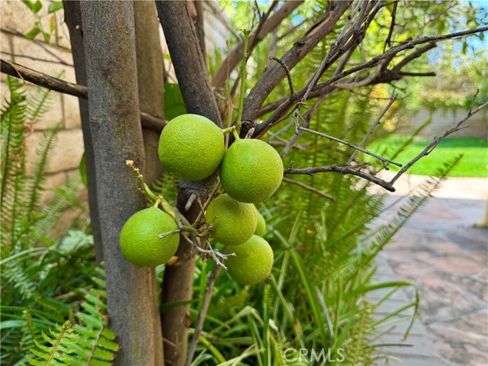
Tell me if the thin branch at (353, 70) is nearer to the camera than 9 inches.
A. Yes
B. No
B
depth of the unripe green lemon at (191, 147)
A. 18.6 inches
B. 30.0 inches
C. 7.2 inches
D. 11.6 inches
A
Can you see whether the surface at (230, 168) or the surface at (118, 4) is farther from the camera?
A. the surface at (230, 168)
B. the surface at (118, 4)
B
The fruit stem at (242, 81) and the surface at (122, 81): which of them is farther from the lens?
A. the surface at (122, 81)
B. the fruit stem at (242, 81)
A
